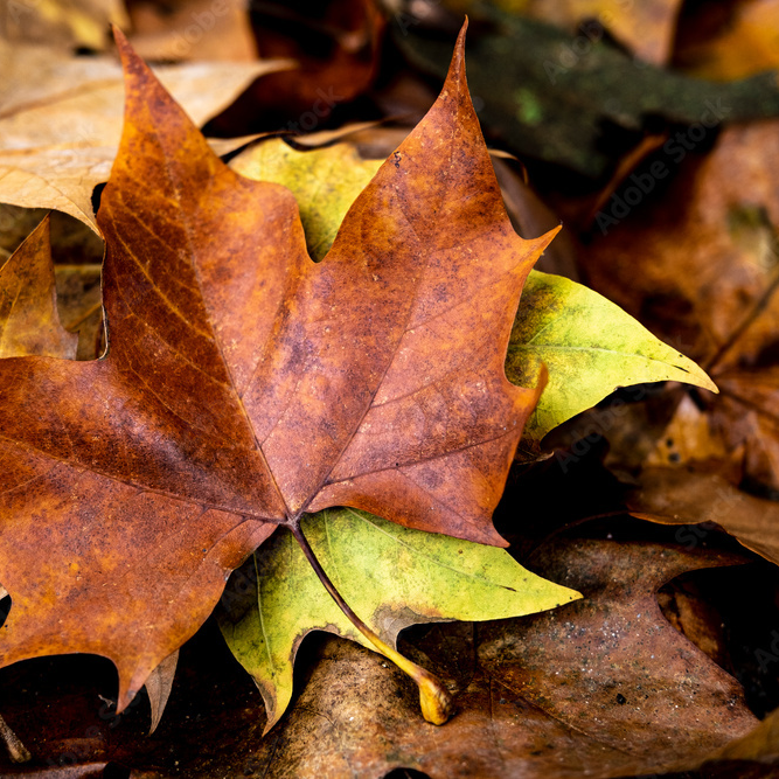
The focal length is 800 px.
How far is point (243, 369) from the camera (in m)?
0.177
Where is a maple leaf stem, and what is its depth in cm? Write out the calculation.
Position in the image: (421, 675)
Edge pixels: (290, 528), (446, 720)
Apparent size = √((446 - 290)² + (720 - 528)²) = 247 px
Actual size ≈ 5.2 cm
Distance from the camera = focal length · actual size / apparent size = 800 · 5.2 / 247 = 16.8 cm
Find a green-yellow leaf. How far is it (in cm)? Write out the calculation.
Position in the image: (370, 589)
Edge pixels: (216, 613), (574, 592)
Apparent size = √((574 - 216)² + (613 - 592)²) = 359 px
Actual size ≈ 8.1 cm
Distance from the camera = focal length · actual size / apparent size = 800 · 8.1 / 359 = 18.1 cm
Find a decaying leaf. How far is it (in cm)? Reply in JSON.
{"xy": [234, 387], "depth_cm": 17.7}
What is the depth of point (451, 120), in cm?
17.1
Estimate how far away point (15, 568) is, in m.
0.167
